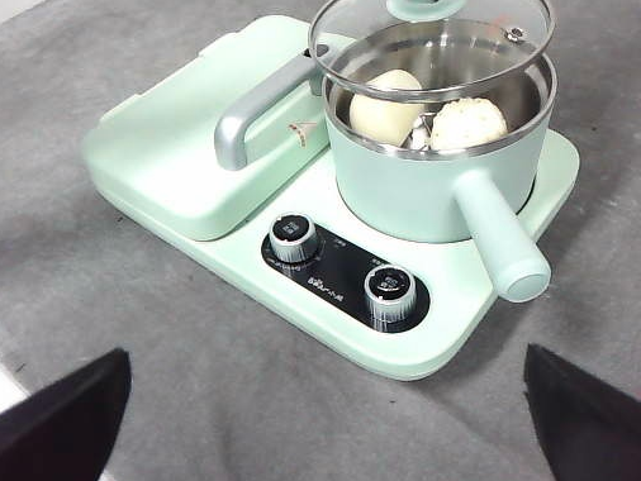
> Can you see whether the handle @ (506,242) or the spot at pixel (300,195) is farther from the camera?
the spot at pixel (300,195)
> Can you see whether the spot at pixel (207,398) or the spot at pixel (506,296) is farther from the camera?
the spot at pixel (207,398)
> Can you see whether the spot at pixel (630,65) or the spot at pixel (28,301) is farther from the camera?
the spot at pixel (630,65)
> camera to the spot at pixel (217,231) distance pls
0.426 m
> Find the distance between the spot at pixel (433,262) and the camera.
0.397 m
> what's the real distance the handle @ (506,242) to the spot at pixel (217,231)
0.211 m
